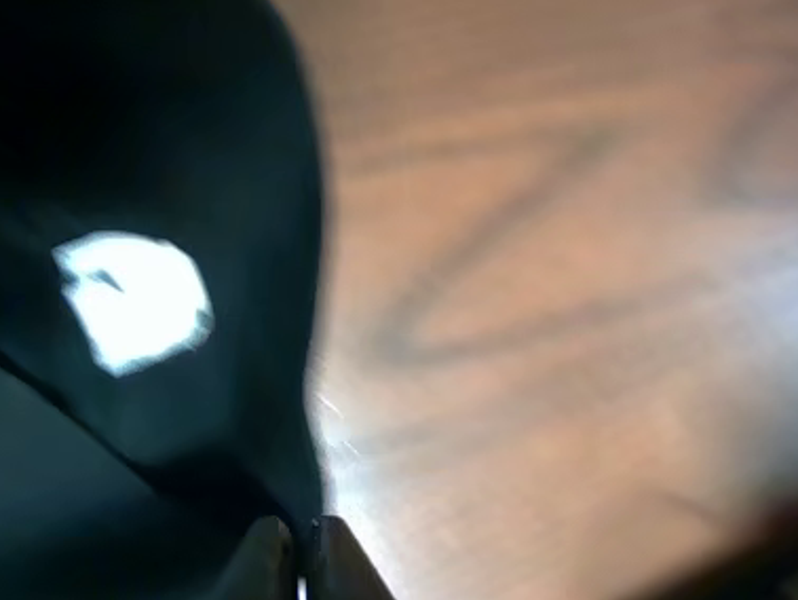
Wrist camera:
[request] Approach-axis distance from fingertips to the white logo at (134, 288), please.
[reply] Around 95 millimetres.
